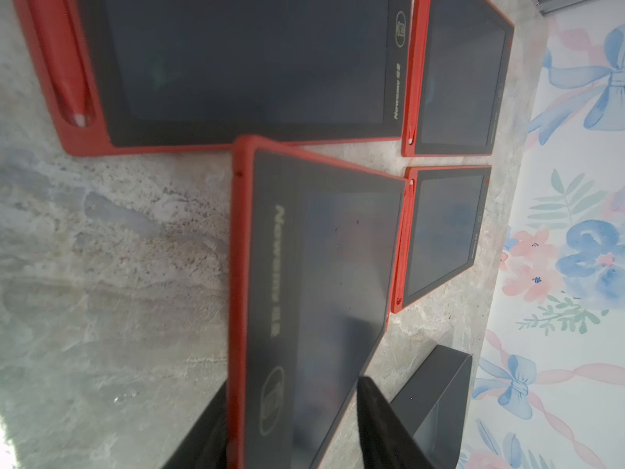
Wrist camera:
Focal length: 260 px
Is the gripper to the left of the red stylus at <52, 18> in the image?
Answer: no
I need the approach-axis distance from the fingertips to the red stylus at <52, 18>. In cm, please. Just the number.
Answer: 5
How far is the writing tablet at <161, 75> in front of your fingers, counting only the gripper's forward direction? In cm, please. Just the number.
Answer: 6
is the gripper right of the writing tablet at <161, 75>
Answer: yes
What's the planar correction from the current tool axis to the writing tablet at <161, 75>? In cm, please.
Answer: 6 left / 10 up
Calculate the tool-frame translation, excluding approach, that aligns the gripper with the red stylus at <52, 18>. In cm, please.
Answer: 8 left / 11 up
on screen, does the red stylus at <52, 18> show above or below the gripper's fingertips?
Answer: above
